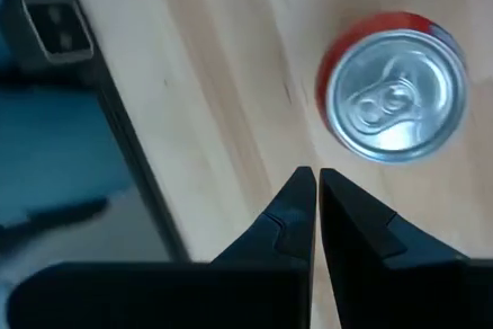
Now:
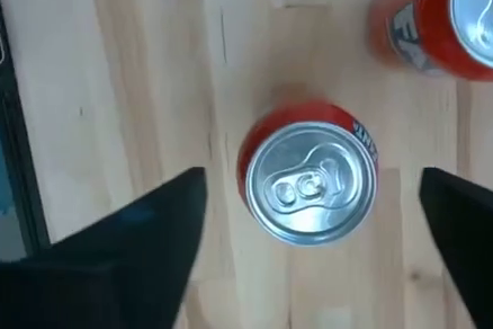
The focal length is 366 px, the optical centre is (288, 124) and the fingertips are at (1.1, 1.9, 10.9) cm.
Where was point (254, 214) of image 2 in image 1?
[341, 138]
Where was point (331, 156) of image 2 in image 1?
[411, 65]
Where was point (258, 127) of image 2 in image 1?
[330, 52]
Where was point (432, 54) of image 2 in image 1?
out of view
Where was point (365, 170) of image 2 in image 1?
[452, 72]
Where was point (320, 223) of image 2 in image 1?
[410, 138]
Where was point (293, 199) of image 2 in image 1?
[378, 118]
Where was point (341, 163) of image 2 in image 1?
[424, 70]
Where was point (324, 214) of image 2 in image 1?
[414, 128]
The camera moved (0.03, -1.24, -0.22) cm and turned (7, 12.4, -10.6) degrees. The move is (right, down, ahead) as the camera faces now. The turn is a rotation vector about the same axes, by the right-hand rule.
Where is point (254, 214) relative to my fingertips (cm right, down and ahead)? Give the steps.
Match in image 1: (341, 138)
Lens distortion: small
Corrected for the turn = (341, 138) rotated by (-7, -12.4, 10.6) degrees = (254, 185)
Parallax in y = 185 - 214 = -29 px
Pixels from centre = 185 - 124 = 61 px
Depth = (focal length * move down - pixels from centre * move ahead) / parallax = (366 * (-1.24) - 61 * (-0.22)) / (-29) = (-453.84 - (-13.42)) / (-29) = -440.42 / (-29) = 15.2 cm
Right of the camera = (x - centre x) * depth / focal length = (254 - 288) * 15.2 / 366 = -1.4 cm
Down from the camera = (y - centre y) * depth / focal length = (214 - 124) * 15.2 / 366 = 3.7 cm
Offset = (right, down, depth) - fingertips = (-1.4, 3.7, 15.2) - (1.1, 1.9, 10.9) = (-2.5, 1.8, 4.3) cm
Between the fingers? no
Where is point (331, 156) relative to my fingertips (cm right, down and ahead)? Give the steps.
Match in image 1: (411, 65)
Lens distortion: small
Corrected for the turn = (411, 65) rotated by (-7, -12.4, 10.6) degrees = (331, 127)
Parallax in y = 127 - 156 = -29 px
Pixels from centre = 127 - 124 = 3 px
Depth = (focal length * move down - pixels from centre * move ahead) / parallax = (366 * (-1.24) - 3 * (-0.22)) / (-29) = (-453.84 - (-0.66)) / (-29) = -453.18 / (-29) = 15.6 cm
Right of the camera = (x - centre x) * depth / focal length = (331 - 288) * 15.6 / 366 = 1.8 cm
Down from the camera = (y - centre y) * depth / focal length = (156 - 124) * 15.6 / 366 = 1.4 cm
Offset = (right, down, depth) - fingertips = (1.8, 1.4, 15.6) - (1.1, 1.9, 10.9) = (0.7, -0.5, 4.7) cm
Between the fingers? no
